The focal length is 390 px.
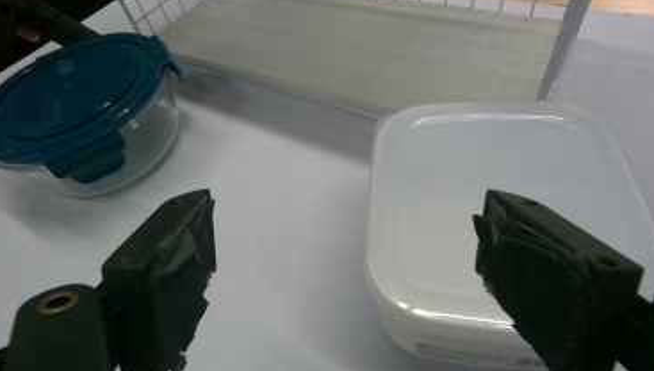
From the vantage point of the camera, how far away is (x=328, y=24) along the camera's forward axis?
1.268 feet

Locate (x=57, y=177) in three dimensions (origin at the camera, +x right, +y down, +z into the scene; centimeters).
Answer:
(-19.1, -0.6, 26.6)

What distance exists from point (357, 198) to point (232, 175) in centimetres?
10.0

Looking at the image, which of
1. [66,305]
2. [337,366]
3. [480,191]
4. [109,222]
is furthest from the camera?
[109,222]

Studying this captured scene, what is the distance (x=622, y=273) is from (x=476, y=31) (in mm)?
325

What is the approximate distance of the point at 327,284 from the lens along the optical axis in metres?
0.23

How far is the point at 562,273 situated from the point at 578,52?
32.9 cm

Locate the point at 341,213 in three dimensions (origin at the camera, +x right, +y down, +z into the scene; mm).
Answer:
(9, 19, 263)

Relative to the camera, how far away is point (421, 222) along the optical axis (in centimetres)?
17.1

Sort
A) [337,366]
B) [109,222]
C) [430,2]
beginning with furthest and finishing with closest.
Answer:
1. [430,2]
2. [109,222]
3. [337,366]

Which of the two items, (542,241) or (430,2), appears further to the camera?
(430,2)

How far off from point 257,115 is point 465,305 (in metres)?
0.25

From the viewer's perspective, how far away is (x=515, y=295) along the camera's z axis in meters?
0.09

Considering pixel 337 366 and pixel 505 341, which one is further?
pixel 337 366

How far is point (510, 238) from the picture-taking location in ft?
0.29

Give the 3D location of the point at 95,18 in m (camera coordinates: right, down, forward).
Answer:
(-0.309, -0.223, 0.506)

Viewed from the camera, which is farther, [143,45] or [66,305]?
[143,45]

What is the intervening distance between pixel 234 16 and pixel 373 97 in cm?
21.5

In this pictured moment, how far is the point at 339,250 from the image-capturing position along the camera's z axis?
24.6 centimetres

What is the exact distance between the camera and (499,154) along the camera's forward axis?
0.621 ft

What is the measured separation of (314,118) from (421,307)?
0.21m

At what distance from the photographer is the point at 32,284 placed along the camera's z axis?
26.0 centimetres

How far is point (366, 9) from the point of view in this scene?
15.37 inches
